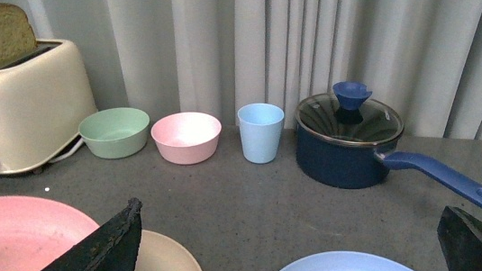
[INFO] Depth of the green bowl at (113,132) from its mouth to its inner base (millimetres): 35
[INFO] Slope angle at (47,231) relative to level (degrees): 60
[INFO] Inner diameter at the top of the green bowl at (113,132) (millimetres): 115
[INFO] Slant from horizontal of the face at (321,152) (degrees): 89
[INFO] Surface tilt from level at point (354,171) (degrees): 88
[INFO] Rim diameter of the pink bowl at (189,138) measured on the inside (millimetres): 112
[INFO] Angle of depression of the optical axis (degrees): 31
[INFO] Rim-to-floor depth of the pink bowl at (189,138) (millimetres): 37
